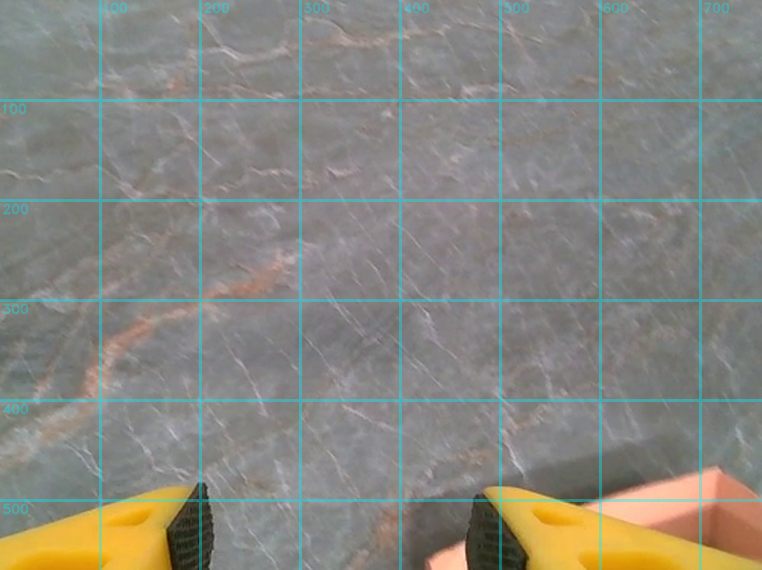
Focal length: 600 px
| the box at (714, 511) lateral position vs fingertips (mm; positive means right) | +159 |
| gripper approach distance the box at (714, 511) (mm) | 120 |
